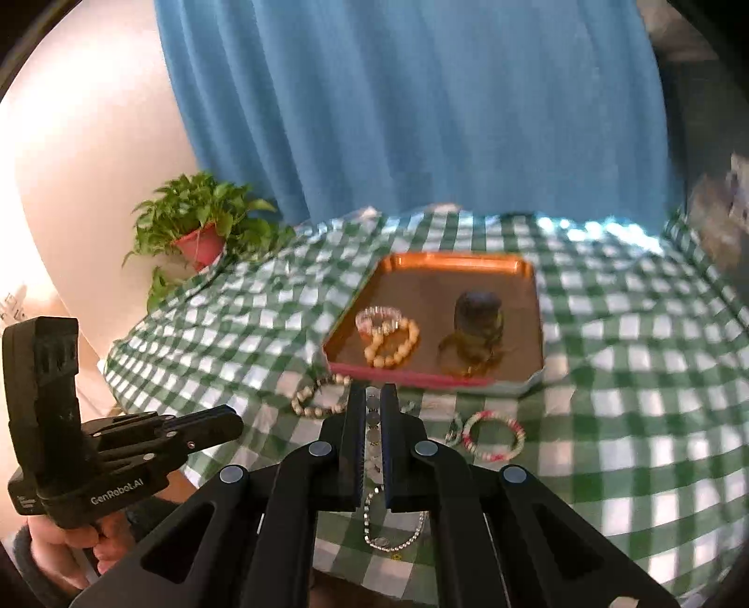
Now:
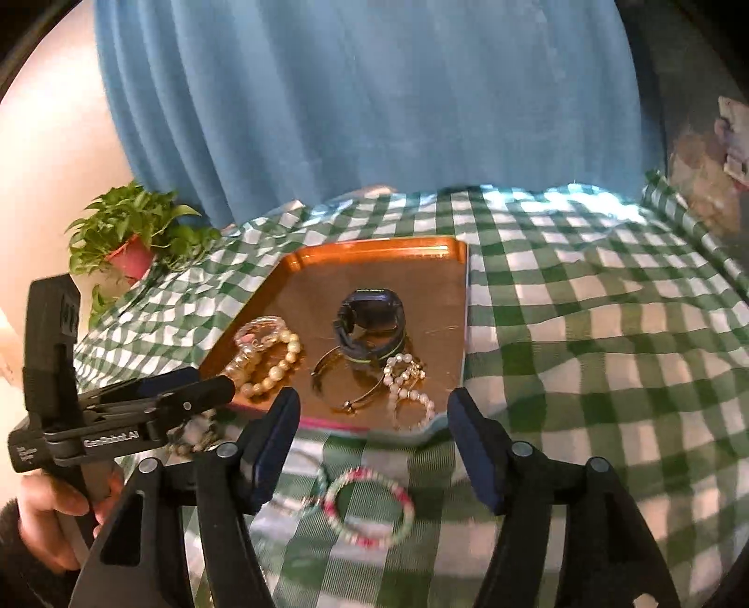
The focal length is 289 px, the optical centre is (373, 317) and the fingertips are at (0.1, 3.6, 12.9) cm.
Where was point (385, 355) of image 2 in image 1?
[491, 339]
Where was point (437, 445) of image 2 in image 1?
[533, 394]
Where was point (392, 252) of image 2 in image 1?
[472, 265]
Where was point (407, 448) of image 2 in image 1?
[514, 397]
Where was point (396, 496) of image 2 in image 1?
[511, 427]
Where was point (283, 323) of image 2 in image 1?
[399, 313]
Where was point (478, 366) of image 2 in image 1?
[550, 349]
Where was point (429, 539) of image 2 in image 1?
[534, 453]
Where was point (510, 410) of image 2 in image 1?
[570, 375]
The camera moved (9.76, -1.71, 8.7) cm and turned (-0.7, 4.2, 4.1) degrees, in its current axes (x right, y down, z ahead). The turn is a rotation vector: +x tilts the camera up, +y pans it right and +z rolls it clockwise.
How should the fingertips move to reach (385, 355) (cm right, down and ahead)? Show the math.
In image 1: (491, 339)
Lens distortion: too large to triangulate
Depth ≈ 20.3 cm
Right of the camera = (x - centre x) * depth / focal length = (385 - 373) * 20.3 / 289 = 0.8 cm
Down from the camera = (y - centre y) * depth / focal length = (355 - 317) * 20.3 / 289 = 2.7 cm
Offset = (right, down, depth) - fingertips = (0.8, 2.7, 20.3) - (0.1, 3.6, 12.9) = (0.7, -0.9, 7.4) cm
Between the fingers? no
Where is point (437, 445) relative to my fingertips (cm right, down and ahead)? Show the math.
In image 1: (533, 394)
Lens distortion: too large to triangulate
Depth ≈ 15.5 cm
Right of the camera ≈ 3.8 cm
Down from the camera ≈ 7.6 cm
Offset = (right, down, depth) - fingertips = (3.8, 7.6, 15.5) - (0.1, 3.6, 12.9) = (3.7, 4.0, 2.6) cm
Between the fingers? no
